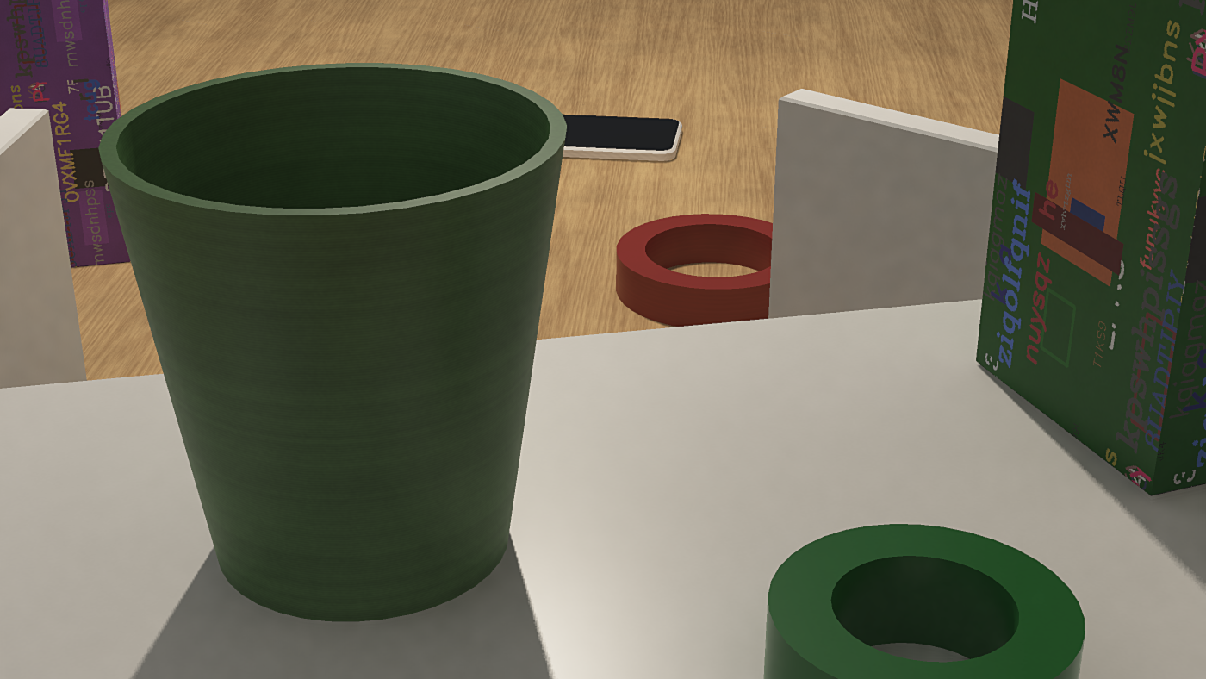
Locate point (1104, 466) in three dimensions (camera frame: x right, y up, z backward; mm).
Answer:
(110, -28, -384)

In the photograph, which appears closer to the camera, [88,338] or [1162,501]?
[1162,501]

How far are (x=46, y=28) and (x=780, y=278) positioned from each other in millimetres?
502

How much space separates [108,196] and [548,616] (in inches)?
28.94

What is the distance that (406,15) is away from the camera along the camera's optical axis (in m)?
1.507

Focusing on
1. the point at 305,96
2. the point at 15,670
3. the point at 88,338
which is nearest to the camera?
the point at 15,670

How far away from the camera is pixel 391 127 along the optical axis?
358mm

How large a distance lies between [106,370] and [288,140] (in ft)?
1.892

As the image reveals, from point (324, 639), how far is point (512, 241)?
0.275 ft

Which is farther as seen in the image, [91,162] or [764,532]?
[91,162]

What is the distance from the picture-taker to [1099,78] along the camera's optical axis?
365mm

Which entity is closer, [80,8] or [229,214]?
[229,214]

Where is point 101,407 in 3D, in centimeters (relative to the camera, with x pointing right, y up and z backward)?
(-11.7, -1.6, -40.8)

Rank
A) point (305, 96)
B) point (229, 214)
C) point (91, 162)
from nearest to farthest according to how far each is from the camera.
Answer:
point (229, 214) < point (305, 96) < point (91, 162)

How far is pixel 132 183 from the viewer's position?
29.5 cm

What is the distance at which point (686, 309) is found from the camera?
938 mm

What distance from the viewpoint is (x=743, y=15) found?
150.7cm

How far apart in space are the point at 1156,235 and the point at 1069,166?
0.103ft

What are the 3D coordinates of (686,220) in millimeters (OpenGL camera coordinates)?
(49, 69, -1018)

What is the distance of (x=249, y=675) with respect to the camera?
31.6 cm

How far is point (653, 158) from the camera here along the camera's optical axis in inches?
46.20

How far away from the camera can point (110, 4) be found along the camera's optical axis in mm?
1536

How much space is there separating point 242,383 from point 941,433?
0.168 m
